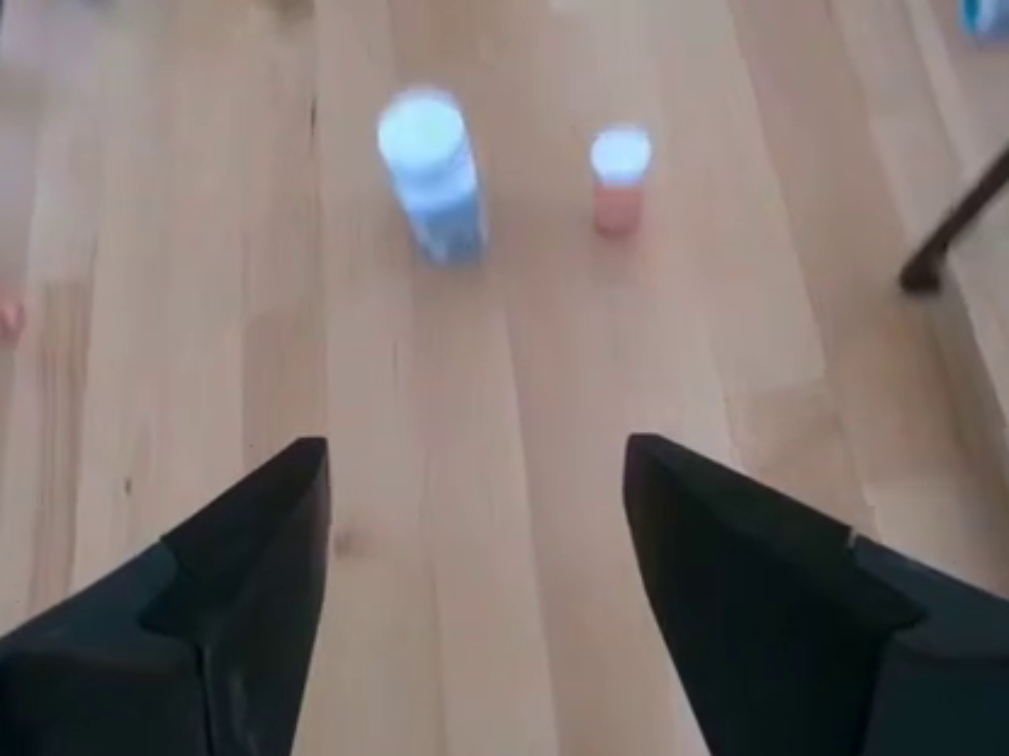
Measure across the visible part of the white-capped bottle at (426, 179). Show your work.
Actual size ≈ 3.7 cm
Edge pixels: (395, 188), (475, 166)
Apparent size = √((475 - 395)² + (188 - 166)²) = 83 px
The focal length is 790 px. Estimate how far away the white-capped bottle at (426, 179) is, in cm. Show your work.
Distance from the camera = focal length × actual size / apparent size = 790 × 3.7 / 83 = 35.2 cm
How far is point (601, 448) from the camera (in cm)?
36.5
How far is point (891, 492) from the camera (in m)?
0.332
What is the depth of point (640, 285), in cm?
38.7
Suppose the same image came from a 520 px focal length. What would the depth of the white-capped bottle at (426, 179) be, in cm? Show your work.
Distance from the camera = focal length × actual size / apparent size = 520 × 3.7 / 83 = 23.2 cm
